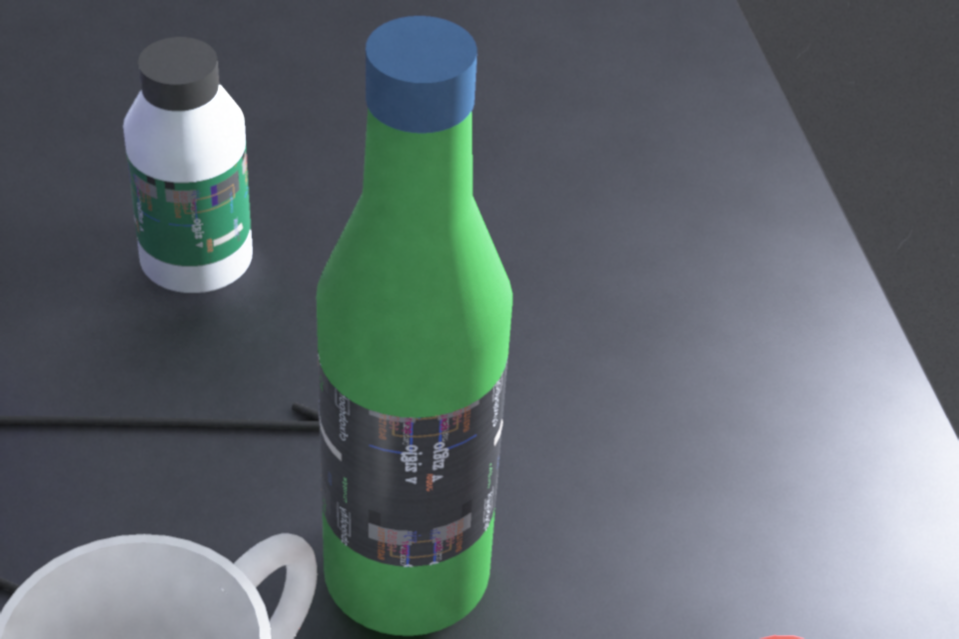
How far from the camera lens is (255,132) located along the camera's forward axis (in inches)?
31.84

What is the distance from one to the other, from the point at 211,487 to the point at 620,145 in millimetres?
267

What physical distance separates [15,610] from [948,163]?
74.30 inches

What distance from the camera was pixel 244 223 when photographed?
0.728 m

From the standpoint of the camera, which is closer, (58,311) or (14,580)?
(14,580)

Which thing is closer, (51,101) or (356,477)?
(356,477)

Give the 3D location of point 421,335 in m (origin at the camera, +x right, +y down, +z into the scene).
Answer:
(-0.017, 0.005, 0.517)

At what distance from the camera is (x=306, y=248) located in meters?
0.756

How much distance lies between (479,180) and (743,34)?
17.7cm

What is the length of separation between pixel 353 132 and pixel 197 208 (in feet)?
0.427

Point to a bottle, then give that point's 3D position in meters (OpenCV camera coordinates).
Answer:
(188, 170), at (-0.113, -0.058, 0.687)

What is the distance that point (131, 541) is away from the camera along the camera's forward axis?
1.766 feet

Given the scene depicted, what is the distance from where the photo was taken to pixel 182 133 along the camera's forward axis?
68.0 centimetres

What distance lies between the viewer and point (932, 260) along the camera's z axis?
6.916 feet

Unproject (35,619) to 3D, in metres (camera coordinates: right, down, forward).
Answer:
(-0.134, 0.091, 0.535)

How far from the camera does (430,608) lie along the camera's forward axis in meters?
0.610

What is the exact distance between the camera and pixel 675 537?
0.655 m

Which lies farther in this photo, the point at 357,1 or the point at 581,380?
the point at 357,1
